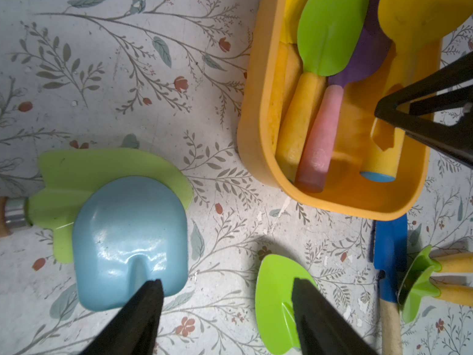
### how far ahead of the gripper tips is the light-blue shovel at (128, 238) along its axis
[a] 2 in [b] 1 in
a

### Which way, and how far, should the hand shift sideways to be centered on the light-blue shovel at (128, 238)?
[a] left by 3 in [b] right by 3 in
a

